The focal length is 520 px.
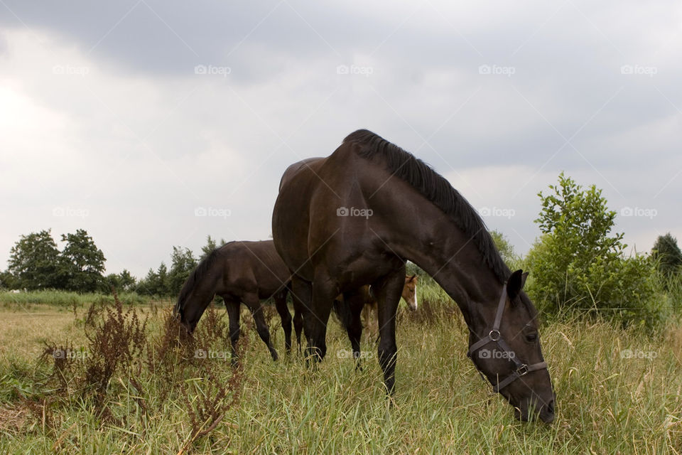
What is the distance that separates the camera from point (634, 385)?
173 inches

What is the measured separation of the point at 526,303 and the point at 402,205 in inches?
47.3

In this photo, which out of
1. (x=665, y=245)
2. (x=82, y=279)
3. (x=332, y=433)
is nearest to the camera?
(x=332, y=433)

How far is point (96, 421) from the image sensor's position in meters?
3.62

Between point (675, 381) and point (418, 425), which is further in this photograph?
point (675, 381)

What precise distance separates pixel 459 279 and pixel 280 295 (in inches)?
234

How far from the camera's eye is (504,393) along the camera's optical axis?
392 cm

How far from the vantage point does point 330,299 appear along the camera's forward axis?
454 cm

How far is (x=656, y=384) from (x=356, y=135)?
347 cm

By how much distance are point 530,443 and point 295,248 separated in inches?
115

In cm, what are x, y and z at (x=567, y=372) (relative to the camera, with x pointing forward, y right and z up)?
(442, 192, -123)

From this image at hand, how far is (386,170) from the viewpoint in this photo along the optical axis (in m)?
4.39

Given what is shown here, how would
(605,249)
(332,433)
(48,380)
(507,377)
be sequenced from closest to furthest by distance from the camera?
(332,433) → (507,377) → (48,380) → (605,249)

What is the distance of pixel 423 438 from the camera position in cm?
320

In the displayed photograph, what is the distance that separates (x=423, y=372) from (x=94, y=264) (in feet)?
99.6

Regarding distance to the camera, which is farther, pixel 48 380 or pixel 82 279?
pixel 82 279

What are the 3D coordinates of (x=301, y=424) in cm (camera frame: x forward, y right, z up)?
(305, -23, -115)

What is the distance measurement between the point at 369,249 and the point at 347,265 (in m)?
0.23

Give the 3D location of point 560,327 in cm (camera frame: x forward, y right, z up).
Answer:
(660, 278, -126)

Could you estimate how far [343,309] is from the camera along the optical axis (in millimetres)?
6062

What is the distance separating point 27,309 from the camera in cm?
1916

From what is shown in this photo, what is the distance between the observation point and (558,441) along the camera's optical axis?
12.1ft

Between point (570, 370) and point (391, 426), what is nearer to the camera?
point (391, 426)
